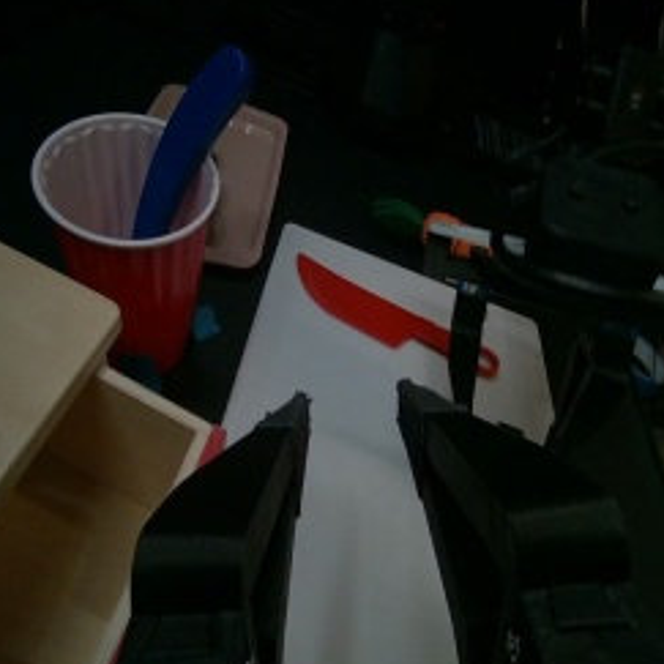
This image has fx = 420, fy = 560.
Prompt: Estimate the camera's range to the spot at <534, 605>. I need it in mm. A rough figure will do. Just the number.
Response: 68

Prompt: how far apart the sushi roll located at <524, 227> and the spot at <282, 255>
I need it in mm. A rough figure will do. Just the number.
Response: not in this picture

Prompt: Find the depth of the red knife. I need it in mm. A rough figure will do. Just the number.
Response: 392

